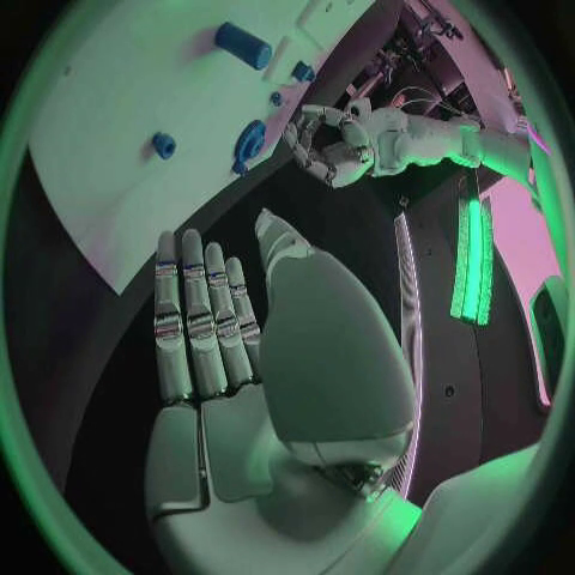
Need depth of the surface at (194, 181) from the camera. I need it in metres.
0.166m.
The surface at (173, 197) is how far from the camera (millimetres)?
146mm.
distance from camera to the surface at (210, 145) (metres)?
0.145m.
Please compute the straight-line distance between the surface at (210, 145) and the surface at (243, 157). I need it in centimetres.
8.1cm.
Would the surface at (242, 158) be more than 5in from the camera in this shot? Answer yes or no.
Yes.
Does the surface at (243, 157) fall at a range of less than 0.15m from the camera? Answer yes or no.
No.
